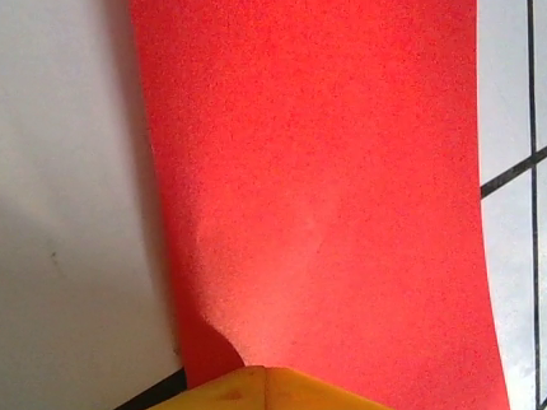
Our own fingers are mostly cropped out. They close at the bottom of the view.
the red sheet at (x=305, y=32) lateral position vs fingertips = right 0.8 centimetres
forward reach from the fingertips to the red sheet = 2.5 centimetres
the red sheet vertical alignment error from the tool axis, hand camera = up 6.1 centimetres
